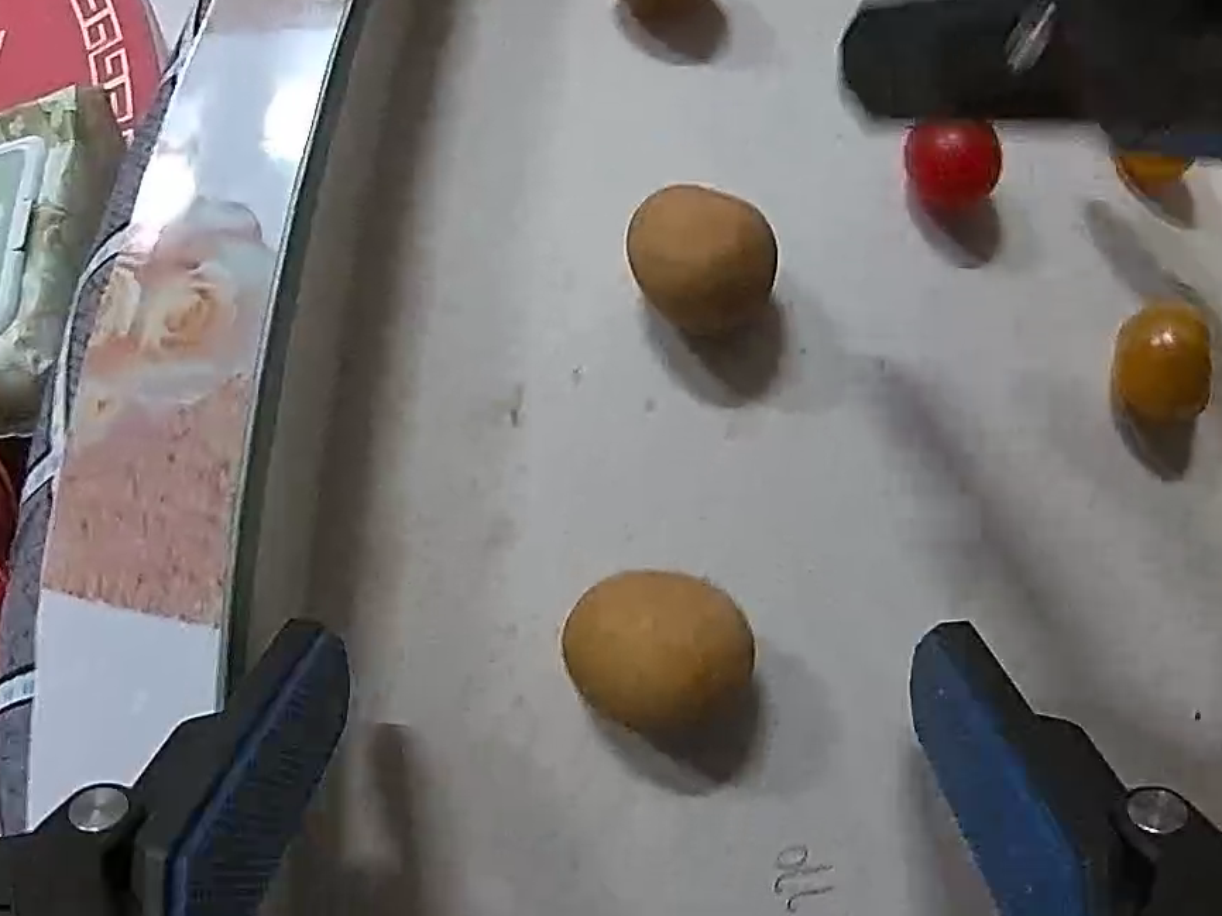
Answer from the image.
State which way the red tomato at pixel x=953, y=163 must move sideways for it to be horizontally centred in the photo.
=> left
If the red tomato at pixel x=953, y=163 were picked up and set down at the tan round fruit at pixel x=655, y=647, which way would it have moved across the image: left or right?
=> left
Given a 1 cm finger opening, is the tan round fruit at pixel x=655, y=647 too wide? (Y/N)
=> Y
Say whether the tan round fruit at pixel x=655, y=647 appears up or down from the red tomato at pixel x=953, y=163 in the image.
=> down
